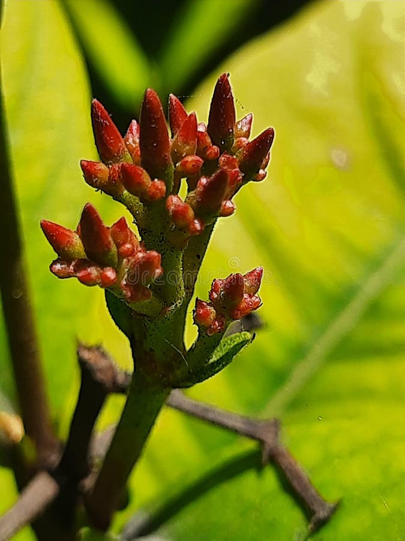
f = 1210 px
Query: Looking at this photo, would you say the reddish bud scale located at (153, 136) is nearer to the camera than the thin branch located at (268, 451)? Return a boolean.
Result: True
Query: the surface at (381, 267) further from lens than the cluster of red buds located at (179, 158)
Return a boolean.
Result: True
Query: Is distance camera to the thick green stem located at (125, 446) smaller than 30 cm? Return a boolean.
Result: True
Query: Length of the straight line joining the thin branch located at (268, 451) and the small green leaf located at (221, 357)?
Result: Roughly 31 mm
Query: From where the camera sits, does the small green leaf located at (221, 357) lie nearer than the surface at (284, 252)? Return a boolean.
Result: True
